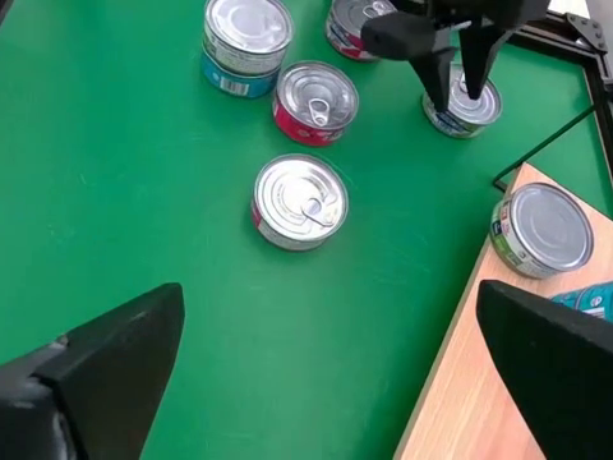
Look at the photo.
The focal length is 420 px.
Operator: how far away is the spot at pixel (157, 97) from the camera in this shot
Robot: About 15.8 inches
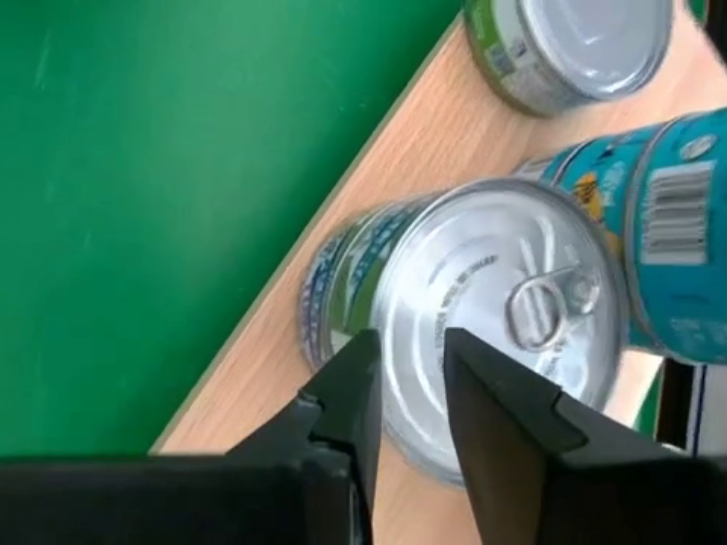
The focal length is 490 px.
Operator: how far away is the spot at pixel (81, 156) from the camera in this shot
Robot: About 7.1 inches
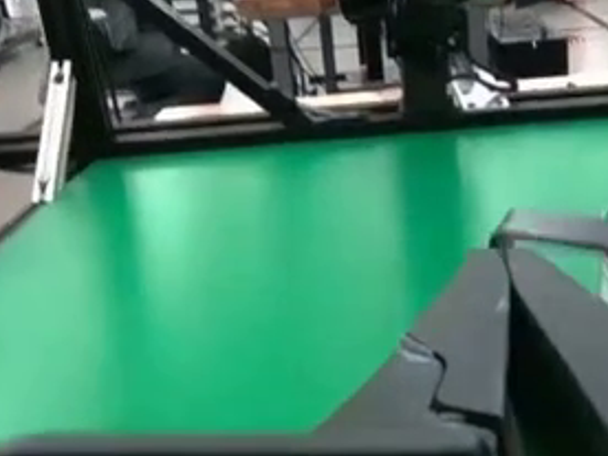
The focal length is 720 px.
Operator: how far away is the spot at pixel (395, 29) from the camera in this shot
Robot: About 28.1 inches
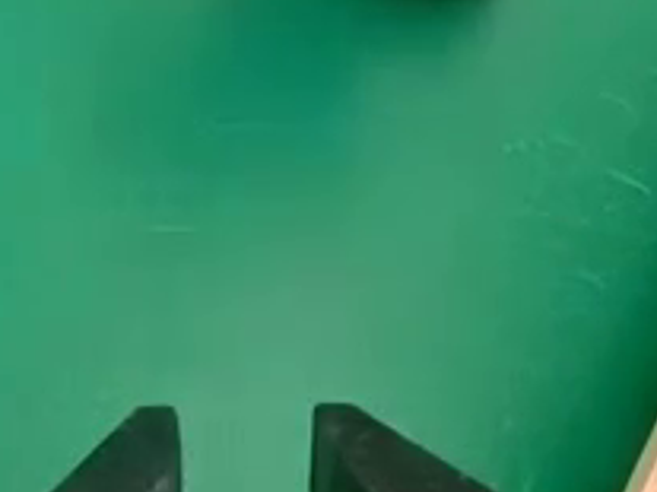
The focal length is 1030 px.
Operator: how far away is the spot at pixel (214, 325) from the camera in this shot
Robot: About 12.9 inches
